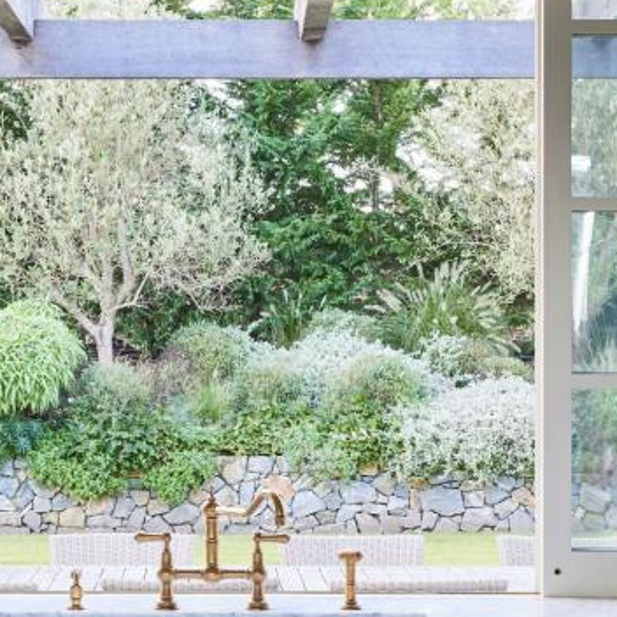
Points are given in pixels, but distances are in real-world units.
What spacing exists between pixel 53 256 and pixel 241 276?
3.67 ft

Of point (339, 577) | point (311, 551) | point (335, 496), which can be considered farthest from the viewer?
point (335, 496)

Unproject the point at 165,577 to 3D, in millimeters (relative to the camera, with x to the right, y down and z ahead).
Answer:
(-310, 584, 2883)

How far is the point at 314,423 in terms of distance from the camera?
779 centimetres

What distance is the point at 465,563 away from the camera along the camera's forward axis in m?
7.26

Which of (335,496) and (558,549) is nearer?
(558,549)

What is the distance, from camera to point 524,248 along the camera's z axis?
8.06m

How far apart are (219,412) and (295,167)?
5.25 ft

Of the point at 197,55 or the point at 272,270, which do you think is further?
the point at 272,270

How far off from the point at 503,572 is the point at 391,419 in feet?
11.2

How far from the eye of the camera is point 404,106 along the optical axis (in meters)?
8.35

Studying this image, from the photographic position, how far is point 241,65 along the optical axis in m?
5.92

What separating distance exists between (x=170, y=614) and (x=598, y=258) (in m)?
1.23

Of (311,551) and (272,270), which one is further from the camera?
(272,270)

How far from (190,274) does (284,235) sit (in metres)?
0.64

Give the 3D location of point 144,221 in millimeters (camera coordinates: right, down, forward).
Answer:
(-973, -513, 7915)

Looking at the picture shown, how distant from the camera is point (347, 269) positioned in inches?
322

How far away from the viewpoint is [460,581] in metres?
3.85

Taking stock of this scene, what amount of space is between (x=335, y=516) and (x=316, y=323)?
45.9 inches

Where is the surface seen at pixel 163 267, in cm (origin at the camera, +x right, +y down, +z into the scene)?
(-86, -24, 793)

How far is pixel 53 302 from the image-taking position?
7.90 metres

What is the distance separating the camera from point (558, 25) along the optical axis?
3.02 m

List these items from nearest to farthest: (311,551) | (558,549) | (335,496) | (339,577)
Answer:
(558,549), (339,577), (311,551), (335,496)
